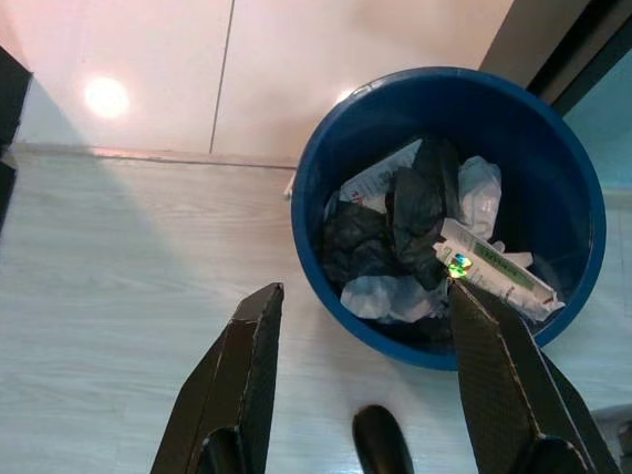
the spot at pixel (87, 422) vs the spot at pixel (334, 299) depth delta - 8in
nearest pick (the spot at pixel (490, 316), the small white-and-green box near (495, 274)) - the spot at pixel (490, 316)
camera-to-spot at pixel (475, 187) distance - 21in
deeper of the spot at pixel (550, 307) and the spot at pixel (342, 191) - the spot at pixel (342, 191)
